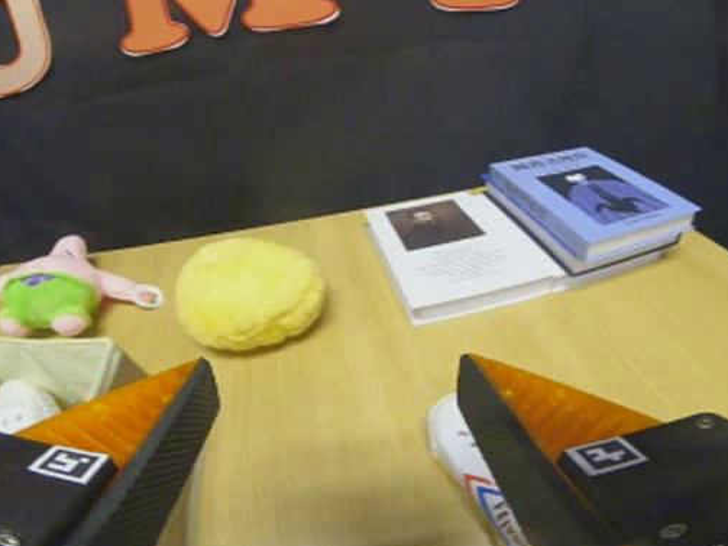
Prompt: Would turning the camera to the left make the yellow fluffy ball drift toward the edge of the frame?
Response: No

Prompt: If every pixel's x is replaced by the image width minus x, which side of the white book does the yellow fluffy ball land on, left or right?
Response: Right

